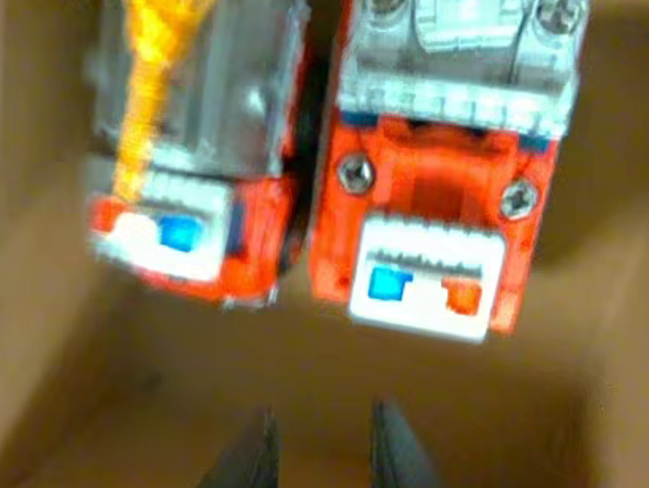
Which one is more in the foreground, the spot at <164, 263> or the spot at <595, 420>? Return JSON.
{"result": "spot at <164, 263>"}

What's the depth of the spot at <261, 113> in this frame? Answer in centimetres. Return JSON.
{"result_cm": 13.0}

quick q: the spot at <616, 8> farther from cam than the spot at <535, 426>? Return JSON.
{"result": false}

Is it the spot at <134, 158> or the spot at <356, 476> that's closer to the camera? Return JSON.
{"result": "spot at <134, 158>"}

